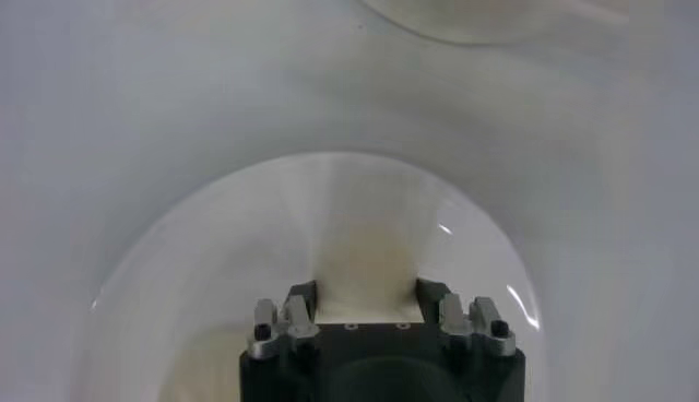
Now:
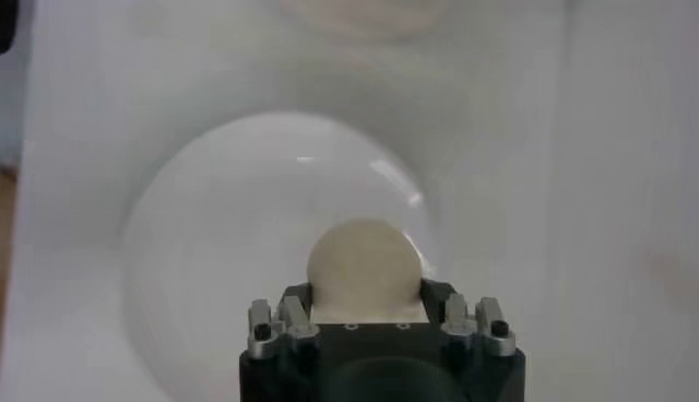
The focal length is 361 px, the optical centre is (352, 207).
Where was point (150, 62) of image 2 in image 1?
[150, 62]
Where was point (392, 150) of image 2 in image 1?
[492, 201]
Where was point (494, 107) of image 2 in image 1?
[644, 142]
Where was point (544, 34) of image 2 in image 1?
out of view
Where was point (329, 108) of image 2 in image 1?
[405, 137]
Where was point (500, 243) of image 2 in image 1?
[637, 340]
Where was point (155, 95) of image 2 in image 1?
[155, 110]
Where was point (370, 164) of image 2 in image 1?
[462, 224]
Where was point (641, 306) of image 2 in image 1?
out of view
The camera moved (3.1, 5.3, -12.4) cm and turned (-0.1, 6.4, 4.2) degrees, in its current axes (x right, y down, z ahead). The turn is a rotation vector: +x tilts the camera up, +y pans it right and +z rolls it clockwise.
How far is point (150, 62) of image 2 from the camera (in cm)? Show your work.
Match in image 1: (150, 62)
Lens distortion: small
With the camera's turn undone = (150, 62) rotated by (0.1, -6.4, -4.2) degrees = (82, 68)
Shift in x = 82 - 150 = -68 px
Pixels from centre = 82 - 352 = -270 px
Depth = (focal length * move right - pixels from centre * move ahead) / shift = (361 * 3.1 - (-270) * (-12.4)) / (-68) = (1119.1 - 3348) / (-68) = -2228.9 / (-68) = 32.8 cm
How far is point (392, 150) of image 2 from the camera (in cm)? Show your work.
Match in image 1: (492, 201)
Lens distortion: small
With the camera's turn undone = (492, 201) rotated by (0.1, -6.4, -4.2) degrees = (447, 192)
Shift in x = 447 - 392 = 55 px
Pixels from centre = 447 - 352 = 95 px
Depth = (focal length * move right - pixels from centre * move ahead) / shift = (361 * 3.1 - 95 * (-12.4)) / 55 = (1119.1 - (-1178)) / 55 = 2297.1 / 55 = 41.8 cm
